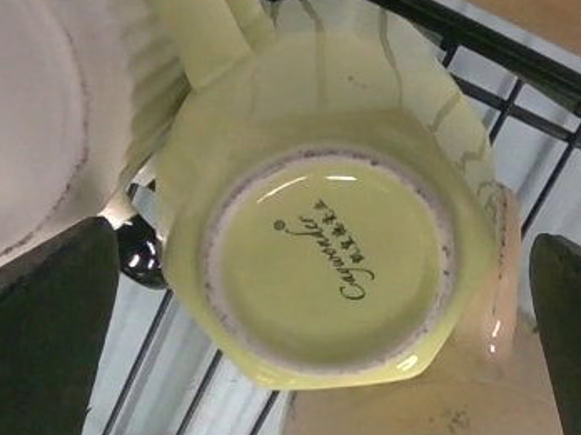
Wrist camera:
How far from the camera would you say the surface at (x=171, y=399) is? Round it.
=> around 31 centimetres
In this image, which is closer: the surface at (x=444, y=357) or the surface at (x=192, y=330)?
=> the surface at (x=444, y=357)
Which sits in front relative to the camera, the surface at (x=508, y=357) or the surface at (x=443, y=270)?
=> the surface at (x=443, y=270)
